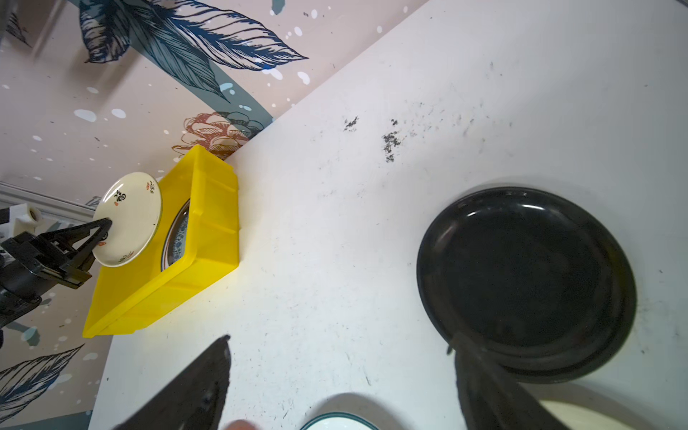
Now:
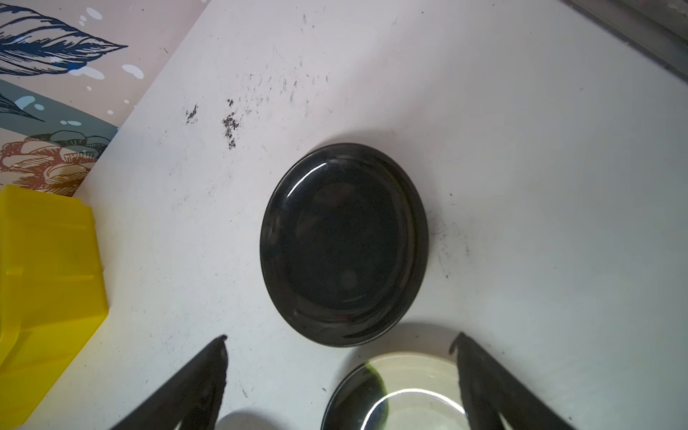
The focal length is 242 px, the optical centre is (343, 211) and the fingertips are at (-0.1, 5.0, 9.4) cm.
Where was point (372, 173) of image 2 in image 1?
[570, 227]
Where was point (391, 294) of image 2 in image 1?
[568, 349]
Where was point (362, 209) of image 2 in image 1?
[543, 256]
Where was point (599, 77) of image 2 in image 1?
out of view
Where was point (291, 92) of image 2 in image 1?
[466, 127]
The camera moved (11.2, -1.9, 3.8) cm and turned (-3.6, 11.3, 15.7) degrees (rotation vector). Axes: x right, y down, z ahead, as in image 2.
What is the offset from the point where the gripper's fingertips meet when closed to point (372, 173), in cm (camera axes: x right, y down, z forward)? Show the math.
Match in image 1: (570, 227)
Lens distortion: small
Without the rotation = (570, 227) rotated by (3.6, -11.3, -15.7) degrees = (489, 163)
Parallax in x = 489 - 372 = 117 px
Pixels from centre = 489 - 343 = 146 px
Depth = (focal length · move right - pixels from centre · move ahead) / parallax = (242 · 11.2 - 146 · 3.8) / 117 = (2710.4 - 554.8) / 117 = 2155.6 / 117 = 18.4 cm
Right of the camera ≈ 2.3 cm
Down from the camera ≈ -2.7 cm
From the fingertips = (right, down, depth) - fingertips = (2.3, -2.7, 18.4) - (-0.1, 5.0, 9.4) = (2.4, -7.7, 9.0) cm
Between the fingers? no
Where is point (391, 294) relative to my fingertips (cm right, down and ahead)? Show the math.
Match in image 1: (568, 349)
Lens distortion: small
Without the rotation = (568, 349) rotated by (3.6, -11.3, -15.7) degrees = (509, 263)
Parallax in x = 509 - 391 = 118 px
Pixels from centre = 509 - 343 = 166 px
Depth = (focal length · move right - pixels from centre · move ahead) / parallax = (242 · 11.2 - 166 · 3.8) / 118 = (2710.4 - 630.8) / 118 = 2079.6 / 118 = 17.6 cm
Right of the camera ≈ 3.5 cm
Down from the camera ≈ 5.7 cm
From the fingertips = (right, down, depth) - fingertips = (3.5, 5.7, 17.6) - (-0.1, 5.0, 9.4) = (3.6, 0.7, 8.2) cm
Between the fingers? no
